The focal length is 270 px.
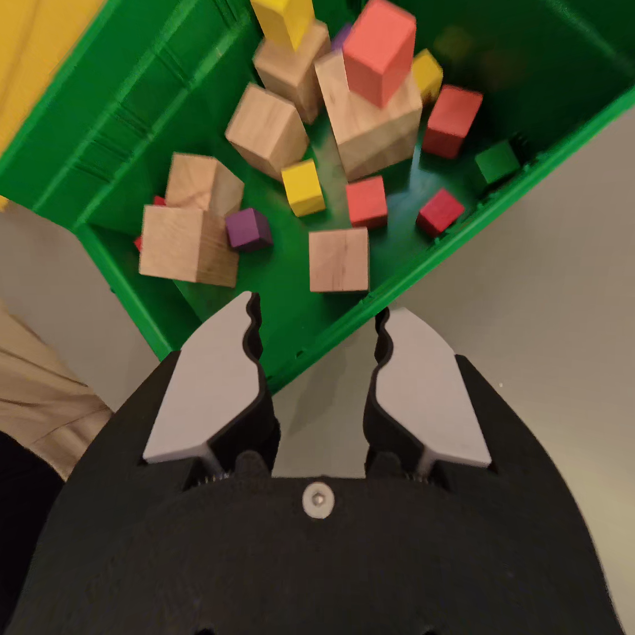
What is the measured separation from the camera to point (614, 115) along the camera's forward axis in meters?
0.090

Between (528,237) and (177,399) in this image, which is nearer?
(177,399)

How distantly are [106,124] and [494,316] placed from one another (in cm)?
29.4

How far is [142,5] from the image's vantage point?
14.5 centimetres

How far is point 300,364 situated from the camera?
13.0 centimetres

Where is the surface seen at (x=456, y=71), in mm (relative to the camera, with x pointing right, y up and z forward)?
(89, 157, 171)

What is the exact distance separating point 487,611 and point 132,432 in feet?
0.246

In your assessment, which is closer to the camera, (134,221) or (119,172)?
(119,172)

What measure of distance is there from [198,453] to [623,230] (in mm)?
264

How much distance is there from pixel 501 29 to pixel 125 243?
0.956 ft

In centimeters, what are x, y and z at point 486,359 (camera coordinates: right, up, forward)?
(12.2, -3.0, 19.2)

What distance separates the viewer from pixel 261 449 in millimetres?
229

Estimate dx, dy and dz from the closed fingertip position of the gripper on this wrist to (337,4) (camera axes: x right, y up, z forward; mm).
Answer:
(13, 208, 42)

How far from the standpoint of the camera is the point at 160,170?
21.7 centimetres

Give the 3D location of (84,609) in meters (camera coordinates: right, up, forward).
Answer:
(-0.033, -0.041, 0.038)

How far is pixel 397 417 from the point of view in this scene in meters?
0.069

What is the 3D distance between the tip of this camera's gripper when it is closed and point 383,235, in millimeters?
92

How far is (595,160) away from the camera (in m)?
0.173

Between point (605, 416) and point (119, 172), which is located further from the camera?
point (119, 172)

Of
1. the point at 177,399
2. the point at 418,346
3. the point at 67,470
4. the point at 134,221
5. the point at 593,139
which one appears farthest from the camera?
the point at 67,470

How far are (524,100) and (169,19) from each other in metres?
0.209

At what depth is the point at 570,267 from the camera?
0.178m

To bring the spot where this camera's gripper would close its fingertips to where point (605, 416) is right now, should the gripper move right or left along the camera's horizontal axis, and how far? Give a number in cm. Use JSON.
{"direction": "right", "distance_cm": 18.9}

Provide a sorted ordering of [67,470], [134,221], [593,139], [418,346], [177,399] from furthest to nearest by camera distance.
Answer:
[67,470]
[134,221]
[593,139]
[418,346]
[177,399]

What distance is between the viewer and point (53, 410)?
345 millimetres

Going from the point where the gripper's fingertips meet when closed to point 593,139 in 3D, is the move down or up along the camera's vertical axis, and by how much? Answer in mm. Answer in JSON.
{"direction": "up", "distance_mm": 106}

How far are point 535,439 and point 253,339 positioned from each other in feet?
0.276
